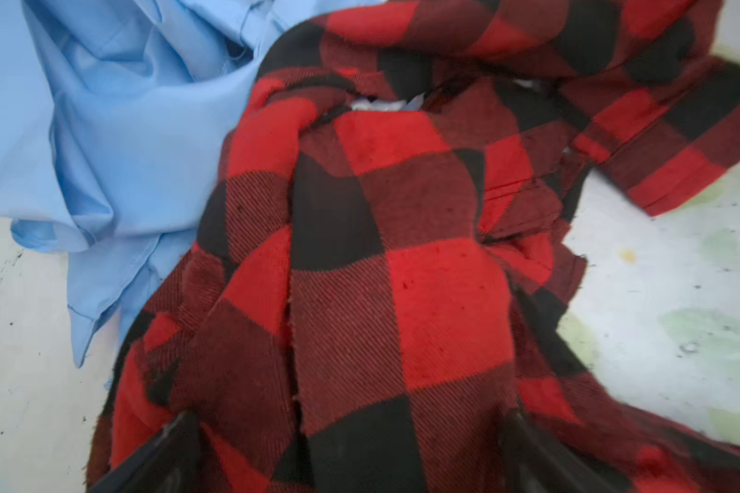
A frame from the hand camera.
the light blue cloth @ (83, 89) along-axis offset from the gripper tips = 5 inches
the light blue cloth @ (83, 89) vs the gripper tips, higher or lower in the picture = Higher
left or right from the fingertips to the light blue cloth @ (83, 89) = Left
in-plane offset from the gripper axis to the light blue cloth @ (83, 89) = Left 5 inches, up 3 inches
